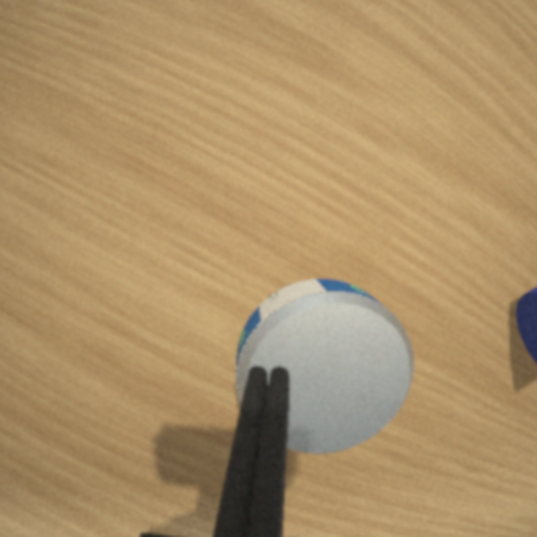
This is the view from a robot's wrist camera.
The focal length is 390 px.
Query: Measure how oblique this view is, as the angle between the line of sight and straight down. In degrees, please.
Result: 11°
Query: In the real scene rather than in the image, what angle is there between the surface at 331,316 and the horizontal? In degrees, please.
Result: 0°
